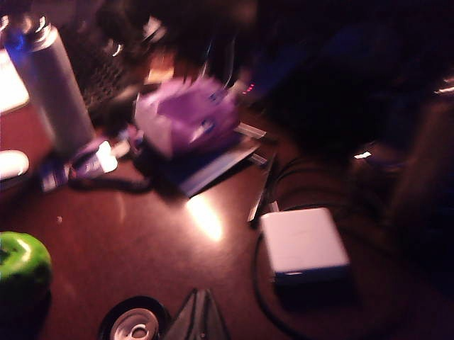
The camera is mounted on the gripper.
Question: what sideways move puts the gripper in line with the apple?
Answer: left by 184 millimeters

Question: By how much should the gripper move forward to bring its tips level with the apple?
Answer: 141 millimeters

